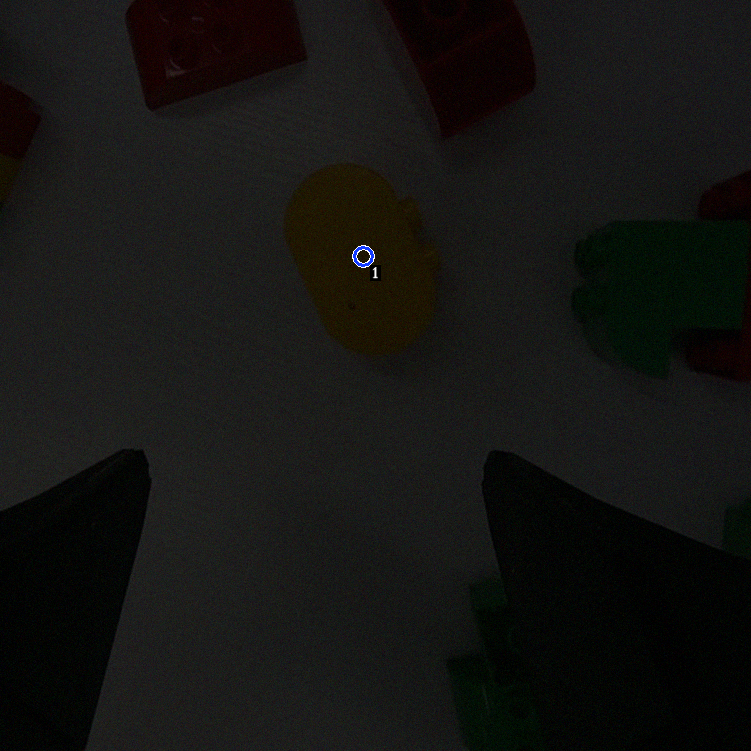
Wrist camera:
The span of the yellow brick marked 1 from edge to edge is 3.9 cm.
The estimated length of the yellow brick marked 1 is 6.3 cm.
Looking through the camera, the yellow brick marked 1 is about 19.7 cm away.
